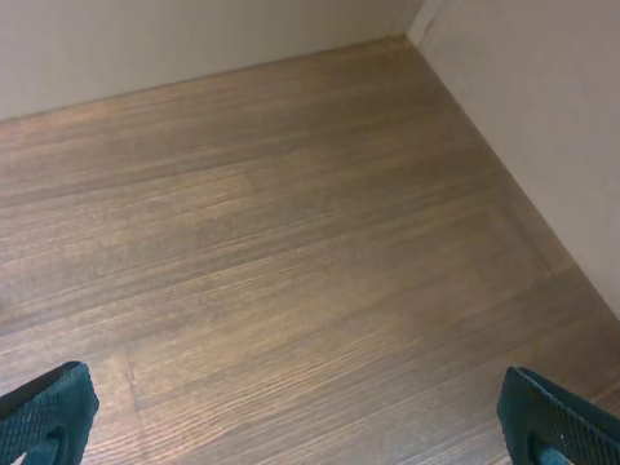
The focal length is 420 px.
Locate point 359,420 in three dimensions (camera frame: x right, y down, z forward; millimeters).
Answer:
(44, 168, 374)

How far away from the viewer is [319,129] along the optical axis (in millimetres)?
513

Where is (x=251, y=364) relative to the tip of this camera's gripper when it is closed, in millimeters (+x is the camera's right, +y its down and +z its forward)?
(-50, 85, 283)

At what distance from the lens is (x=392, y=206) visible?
0.483m

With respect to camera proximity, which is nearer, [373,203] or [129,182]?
[129,182]

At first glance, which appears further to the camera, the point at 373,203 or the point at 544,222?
the point at 544,222

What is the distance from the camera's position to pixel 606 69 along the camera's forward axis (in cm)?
40.7

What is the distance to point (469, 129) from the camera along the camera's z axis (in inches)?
22.00

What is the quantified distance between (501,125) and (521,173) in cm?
6.4

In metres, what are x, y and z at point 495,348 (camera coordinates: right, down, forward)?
(0.188, 0.117, 0.429)

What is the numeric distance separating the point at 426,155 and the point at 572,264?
0.210m

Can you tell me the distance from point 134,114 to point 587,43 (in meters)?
0.480

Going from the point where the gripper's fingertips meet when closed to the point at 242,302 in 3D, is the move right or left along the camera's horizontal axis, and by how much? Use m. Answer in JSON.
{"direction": "left", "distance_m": 0.062}

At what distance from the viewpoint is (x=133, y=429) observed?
33.9 cm

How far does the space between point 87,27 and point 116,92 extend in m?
0.090

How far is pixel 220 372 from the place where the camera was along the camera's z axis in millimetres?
371

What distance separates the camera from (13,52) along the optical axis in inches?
15.05

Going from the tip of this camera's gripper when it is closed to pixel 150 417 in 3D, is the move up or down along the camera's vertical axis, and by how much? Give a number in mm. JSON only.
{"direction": "down", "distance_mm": 121}

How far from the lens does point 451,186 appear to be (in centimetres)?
51.1

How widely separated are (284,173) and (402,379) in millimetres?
248

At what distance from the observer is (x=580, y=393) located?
1.394ft

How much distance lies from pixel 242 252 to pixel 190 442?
177mm

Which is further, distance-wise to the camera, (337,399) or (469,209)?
(469,209)

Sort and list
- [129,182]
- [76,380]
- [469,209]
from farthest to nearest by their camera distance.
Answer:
[469,209] → [129,182] → [76,380]

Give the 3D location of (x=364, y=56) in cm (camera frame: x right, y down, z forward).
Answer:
(7.7, -24.7, 58.7)

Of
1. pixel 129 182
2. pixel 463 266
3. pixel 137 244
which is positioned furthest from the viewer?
pixel 463 266

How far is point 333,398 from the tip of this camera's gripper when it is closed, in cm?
30.7
